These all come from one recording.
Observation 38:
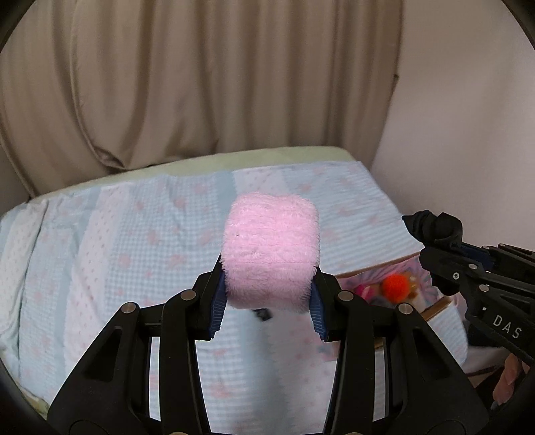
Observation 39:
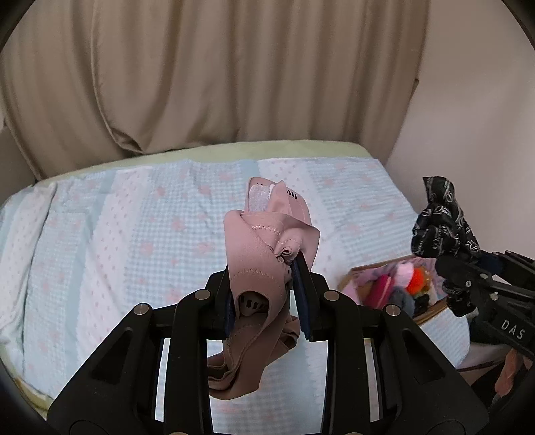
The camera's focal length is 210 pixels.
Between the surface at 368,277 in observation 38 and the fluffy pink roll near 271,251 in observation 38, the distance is 41.8 cm.
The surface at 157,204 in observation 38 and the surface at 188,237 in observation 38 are 19.0 cm apart.
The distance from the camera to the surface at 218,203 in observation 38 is 65.5 cm.
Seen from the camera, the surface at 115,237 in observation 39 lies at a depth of 49.5 cm.
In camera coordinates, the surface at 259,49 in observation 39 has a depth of 61.7 cm.
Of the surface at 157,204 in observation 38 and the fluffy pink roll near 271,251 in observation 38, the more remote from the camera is the surface at 157,204 in observation 38.
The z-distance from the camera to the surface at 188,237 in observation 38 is 55.7 cm.
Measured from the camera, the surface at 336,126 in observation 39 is 92.9 cm away.
